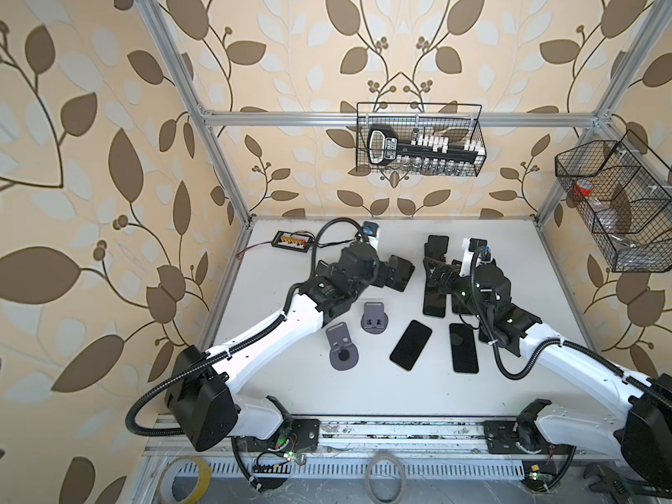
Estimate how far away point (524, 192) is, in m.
1.170
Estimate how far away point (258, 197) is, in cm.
120.2
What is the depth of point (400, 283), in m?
1.015
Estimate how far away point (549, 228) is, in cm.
123.8
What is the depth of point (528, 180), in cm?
112.4
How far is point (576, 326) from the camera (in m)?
0.942
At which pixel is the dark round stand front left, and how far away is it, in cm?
(344, 354), 87.7 cm
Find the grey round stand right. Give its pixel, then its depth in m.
(374, 320), 0.900 m
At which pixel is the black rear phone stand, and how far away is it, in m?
(435, 248), 1.043 m
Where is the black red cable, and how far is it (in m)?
(266, 242), 1.144 m
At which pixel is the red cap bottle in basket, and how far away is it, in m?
(585, 187), 0.896 m
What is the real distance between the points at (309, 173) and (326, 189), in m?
0.092
